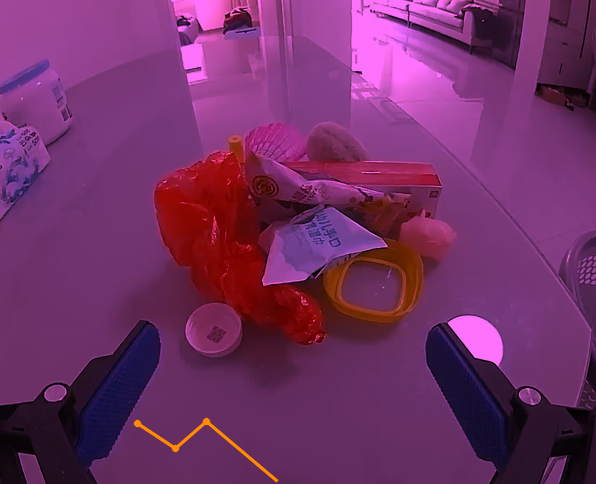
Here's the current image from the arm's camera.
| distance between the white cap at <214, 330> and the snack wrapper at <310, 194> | 11.9cm |
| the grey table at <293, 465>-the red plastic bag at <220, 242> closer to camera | The grey table |
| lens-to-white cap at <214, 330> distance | 22.9cm |
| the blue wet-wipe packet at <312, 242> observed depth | 20.9cm |
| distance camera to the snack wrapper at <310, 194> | 22.8cm |
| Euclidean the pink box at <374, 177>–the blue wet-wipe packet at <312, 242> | 9.0cm |
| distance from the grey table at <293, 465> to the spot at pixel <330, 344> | 8.6cm |
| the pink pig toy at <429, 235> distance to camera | 25.1cm |
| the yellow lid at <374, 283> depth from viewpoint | 25.2cm |
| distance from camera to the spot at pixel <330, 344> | 22.0cm |
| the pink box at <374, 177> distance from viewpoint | 26.0cm |
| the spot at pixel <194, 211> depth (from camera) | 20.0cm |
